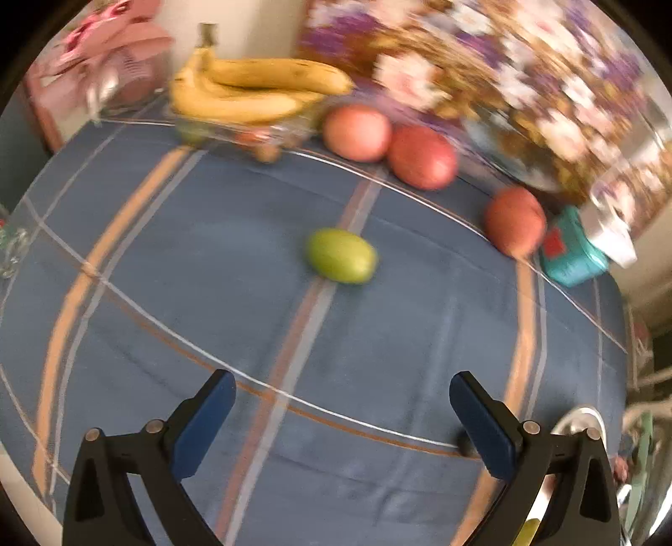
1. So how far away from us is the spot at (217, 339) in this picture?
1) 25.5 centimeters
2) 17.3 centimeters
3) 37.6 centimeters
2
2. What's the range from the camera to the spot at (472, 453)?
1) 17.1 centimeters
2) 8.8 centimeters
3) 4.6 centimeters
1
3. how about the spot at (198, 305), is it farther than 30 centimeters from the camera
1) Yes
2) No
2
4. Need depth of the spot at (224, 163) from the camera.
1) 23.0 centimeters
2) 12.9 centimeters
1
5. How far away from the viewer does the spot at (310, 258) sit?
1) 19.3 centimeters
2) 9.3 centimeters
1
